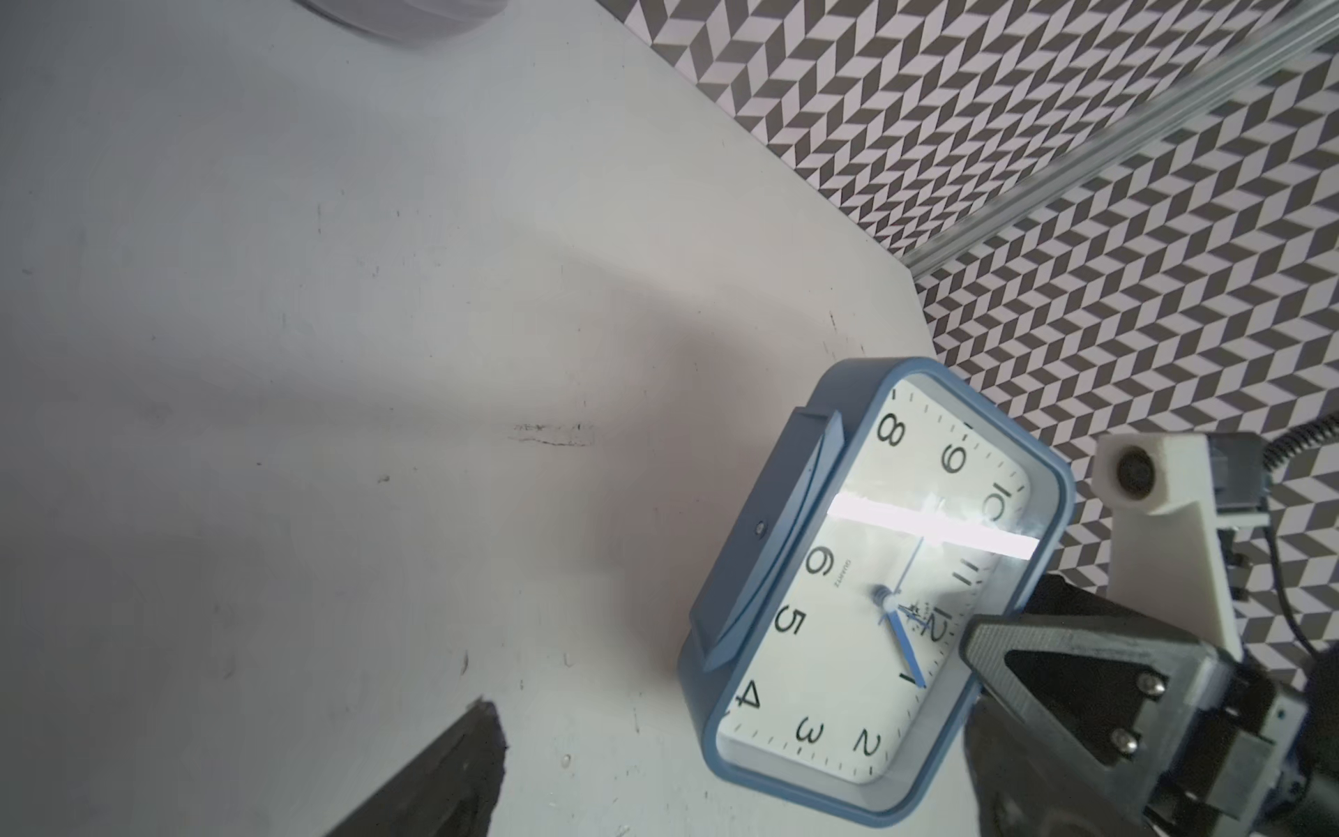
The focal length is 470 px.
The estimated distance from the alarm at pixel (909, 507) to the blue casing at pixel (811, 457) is 53 mm.
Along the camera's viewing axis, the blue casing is 157 mm out.
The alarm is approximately 104 mm in width.
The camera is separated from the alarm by 180 mm.
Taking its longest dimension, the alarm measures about 154 mm.
